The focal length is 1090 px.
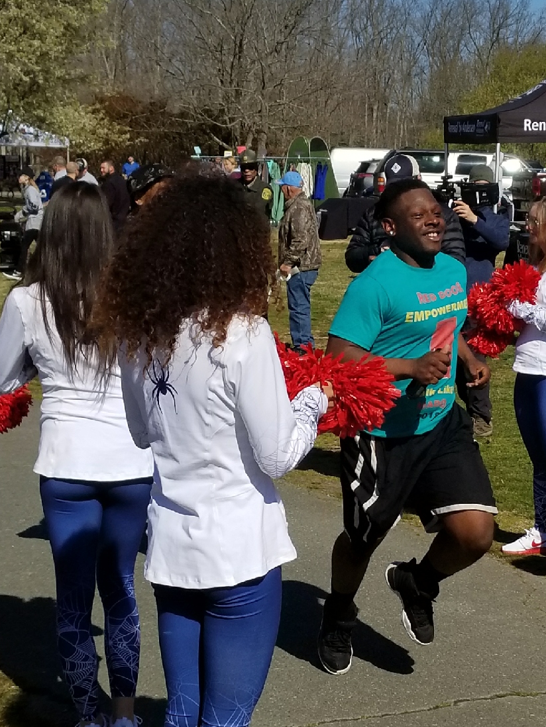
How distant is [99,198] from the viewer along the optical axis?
11.3 feet

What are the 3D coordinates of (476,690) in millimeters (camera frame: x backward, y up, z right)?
(-4230, -1285, 801)

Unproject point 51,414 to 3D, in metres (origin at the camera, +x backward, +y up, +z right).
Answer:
(-3.47, -0.16, -0.71)

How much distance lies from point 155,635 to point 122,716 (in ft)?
3.69

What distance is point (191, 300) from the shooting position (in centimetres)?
256

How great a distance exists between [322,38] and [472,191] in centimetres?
3880

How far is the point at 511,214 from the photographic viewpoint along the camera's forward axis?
1769 cm

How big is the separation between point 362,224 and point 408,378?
12.6 feet

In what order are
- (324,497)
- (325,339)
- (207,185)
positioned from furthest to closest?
(325,339) > (324,497) > (207,185)

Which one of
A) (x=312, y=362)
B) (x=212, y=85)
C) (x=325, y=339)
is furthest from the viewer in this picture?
(x=212, y=85)

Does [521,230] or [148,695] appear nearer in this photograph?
[148,695]

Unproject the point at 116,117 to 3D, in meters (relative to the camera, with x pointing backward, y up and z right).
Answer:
(-50.18, 11.30, -7.16)

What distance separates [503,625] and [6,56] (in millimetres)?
38379

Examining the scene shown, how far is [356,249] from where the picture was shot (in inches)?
292

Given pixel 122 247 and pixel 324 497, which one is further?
pixel 324 497

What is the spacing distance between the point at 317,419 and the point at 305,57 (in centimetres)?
4389

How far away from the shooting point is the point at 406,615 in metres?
4.48

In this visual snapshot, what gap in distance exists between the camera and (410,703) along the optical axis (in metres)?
4.13

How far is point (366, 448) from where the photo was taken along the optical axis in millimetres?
4115

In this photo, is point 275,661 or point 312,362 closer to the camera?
point 312,362

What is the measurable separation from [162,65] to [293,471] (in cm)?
4124

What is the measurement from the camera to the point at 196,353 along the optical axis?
256cm

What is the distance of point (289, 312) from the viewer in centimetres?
1191
